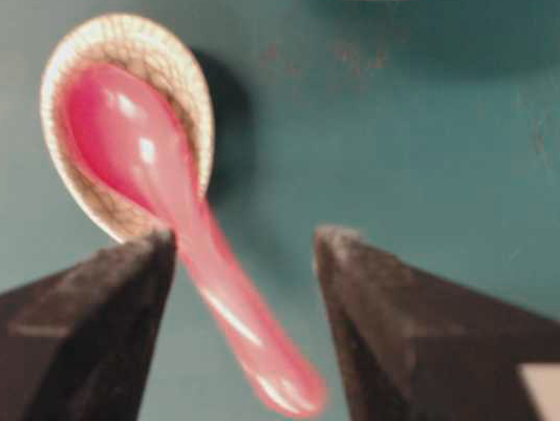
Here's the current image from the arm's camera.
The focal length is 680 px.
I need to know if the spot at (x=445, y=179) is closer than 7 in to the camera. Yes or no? no
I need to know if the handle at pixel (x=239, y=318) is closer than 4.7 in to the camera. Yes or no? no
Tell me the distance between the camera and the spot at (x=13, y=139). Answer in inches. It's 10.0 in away.
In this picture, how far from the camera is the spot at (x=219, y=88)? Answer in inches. I'd say 10.0 in.
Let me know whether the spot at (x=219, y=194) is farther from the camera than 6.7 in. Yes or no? yes
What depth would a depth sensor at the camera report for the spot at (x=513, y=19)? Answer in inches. The spot at (x=513, y=19) sits about 10.0 in away.
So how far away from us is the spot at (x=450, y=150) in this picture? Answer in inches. Looks like 10.1 in.
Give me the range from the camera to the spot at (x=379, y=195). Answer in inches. Its depth is about 10.1 in.
